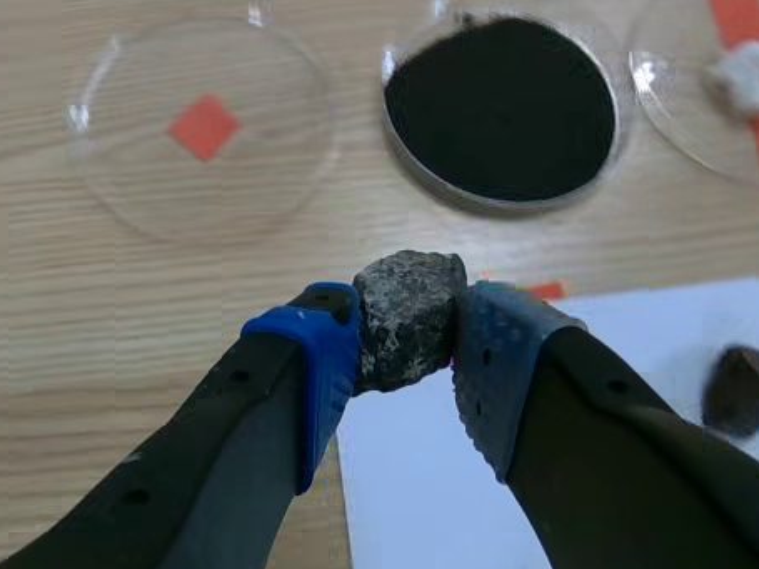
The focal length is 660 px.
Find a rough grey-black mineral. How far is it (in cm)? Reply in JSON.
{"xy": [411, 317], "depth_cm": 14.0}
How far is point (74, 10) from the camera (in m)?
0.240
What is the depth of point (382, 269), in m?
0.149
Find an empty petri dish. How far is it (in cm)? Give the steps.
Pixel: (199, 130)
Endpoints: (75, 156), (332, 105)
Apparent size = sqrt((332 - 75)^2 + (156 - 105)^2) = 262 px
Actual size ≈ 9.0 cm
Distance from the camera = focal length * actual size / apparent size = 660 * 9.0 / 262 = 22.7 cm
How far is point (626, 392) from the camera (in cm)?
10.0
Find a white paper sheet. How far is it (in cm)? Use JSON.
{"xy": [462, 559], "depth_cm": 18.9}
